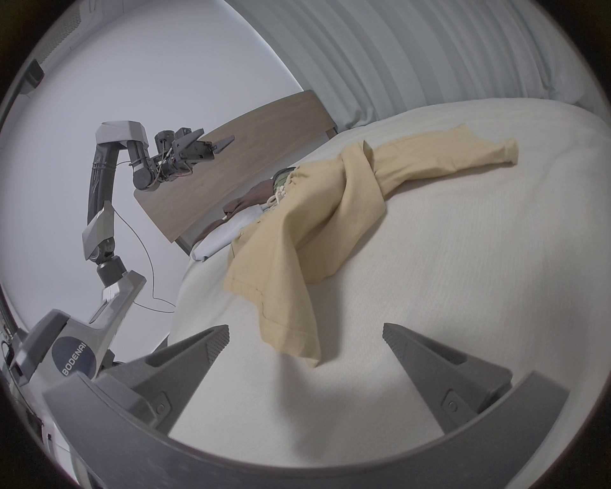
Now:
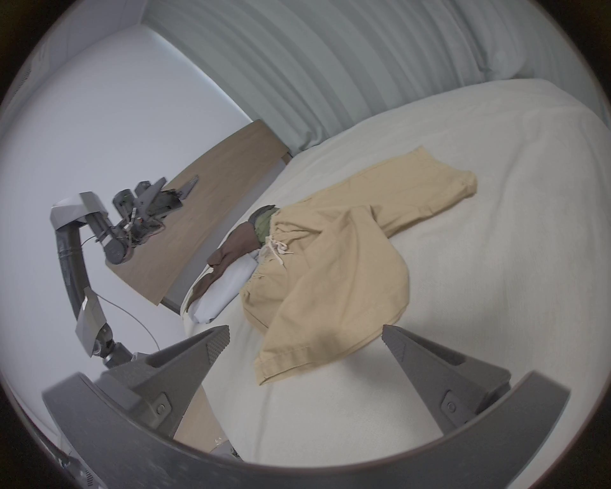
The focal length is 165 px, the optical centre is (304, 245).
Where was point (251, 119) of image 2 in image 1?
[302, 89]
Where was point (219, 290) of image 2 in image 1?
[221, 232]
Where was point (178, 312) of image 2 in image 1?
[187, 253]
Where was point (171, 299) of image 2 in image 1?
[185, 239]
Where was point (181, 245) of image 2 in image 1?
[207, 192]
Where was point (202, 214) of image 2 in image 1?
[233, 168]
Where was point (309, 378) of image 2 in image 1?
[246, 322]
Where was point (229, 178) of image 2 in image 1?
[268, 140]
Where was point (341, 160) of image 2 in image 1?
[379, 135]
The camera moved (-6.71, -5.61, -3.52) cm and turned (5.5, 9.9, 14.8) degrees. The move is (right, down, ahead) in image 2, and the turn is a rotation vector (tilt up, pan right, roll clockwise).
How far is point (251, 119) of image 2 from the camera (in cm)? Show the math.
Match in image 1: (302, 89)
Lens distortion: too large to triangulate
Depth by eye ≈ 117.9 cm
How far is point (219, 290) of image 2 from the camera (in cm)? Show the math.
Match in image 1: (221, 232)
Lens distortion: too large to triangulate
Depth by eye ≈ 44.0 cm
